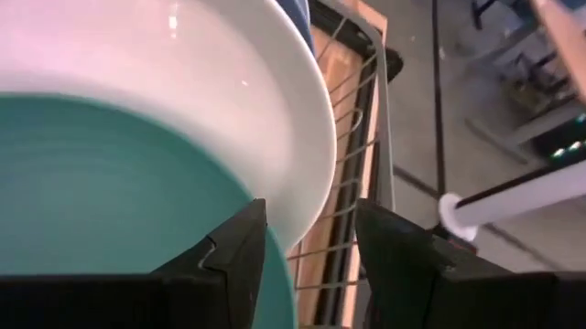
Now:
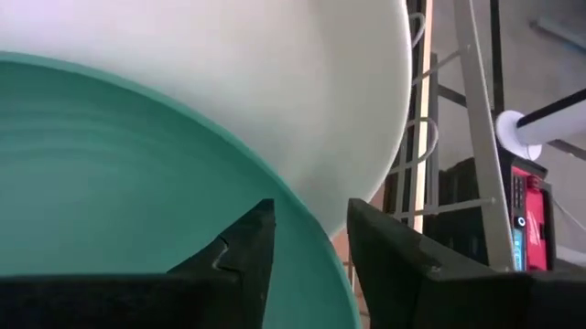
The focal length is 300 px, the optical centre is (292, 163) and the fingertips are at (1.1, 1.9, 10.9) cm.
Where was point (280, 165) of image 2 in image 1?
[254, 188]
